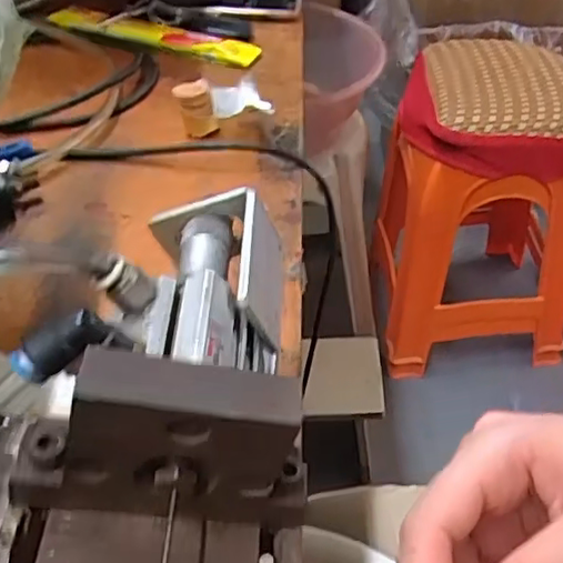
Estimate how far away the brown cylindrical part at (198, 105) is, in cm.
49.8
